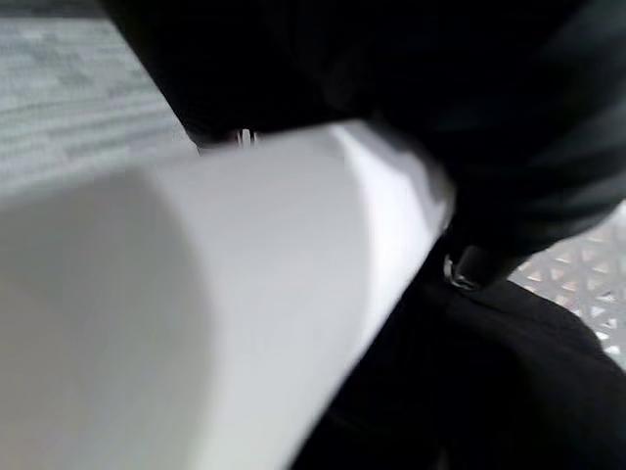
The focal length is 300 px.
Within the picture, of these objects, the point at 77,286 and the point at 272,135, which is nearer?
the point at 77,286

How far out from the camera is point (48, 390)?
47 millimetres

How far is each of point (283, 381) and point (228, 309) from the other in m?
0.020

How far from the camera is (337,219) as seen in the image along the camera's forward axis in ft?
0.219

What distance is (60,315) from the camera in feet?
0.161

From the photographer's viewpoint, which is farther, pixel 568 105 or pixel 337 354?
pixel 337 354

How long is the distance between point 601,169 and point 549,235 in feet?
0.065

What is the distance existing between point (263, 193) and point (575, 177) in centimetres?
5.8

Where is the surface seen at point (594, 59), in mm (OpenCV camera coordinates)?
(47, -33, 51)

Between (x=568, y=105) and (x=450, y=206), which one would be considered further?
(x=450, y=206)

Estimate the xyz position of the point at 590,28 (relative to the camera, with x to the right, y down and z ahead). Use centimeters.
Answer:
(4.8, -4.0, 5.3)

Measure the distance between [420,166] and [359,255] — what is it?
23 mm

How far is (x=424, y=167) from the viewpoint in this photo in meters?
0.064

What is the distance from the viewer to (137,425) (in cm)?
4.9

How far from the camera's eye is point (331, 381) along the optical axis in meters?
0.073

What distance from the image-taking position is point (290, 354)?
0.061 meters

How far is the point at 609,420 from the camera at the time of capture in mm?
64

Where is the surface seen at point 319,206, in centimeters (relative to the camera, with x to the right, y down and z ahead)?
(0.0, -1.0, 6.5)

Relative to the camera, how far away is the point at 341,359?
73 mm

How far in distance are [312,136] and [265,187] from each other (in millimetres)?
18
